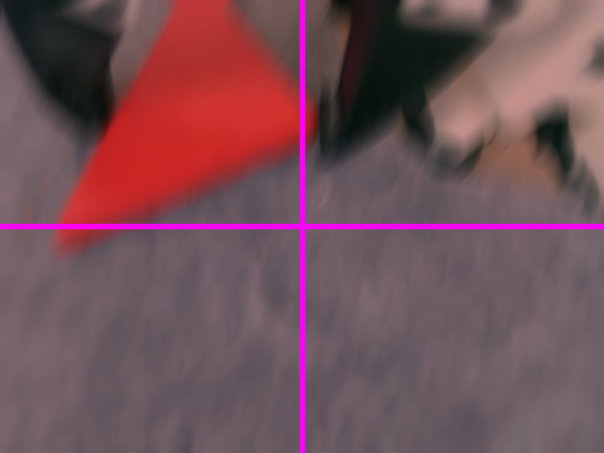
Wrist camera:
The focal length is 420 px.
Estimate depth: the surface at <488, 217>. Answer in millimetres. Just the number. 124
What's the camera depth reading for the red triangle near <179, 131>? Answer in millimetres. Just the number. 103
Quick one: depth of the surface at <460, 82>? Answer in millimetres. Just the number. 121
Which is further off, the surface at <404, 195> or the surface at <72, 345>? surface at <404, 195>
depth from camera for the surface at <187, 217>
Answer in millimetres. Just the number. 103
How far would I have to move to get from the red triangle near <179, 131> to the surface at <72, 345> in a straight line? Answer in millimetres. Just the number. 53
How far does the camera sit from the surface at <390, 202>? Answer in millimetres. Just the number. 119
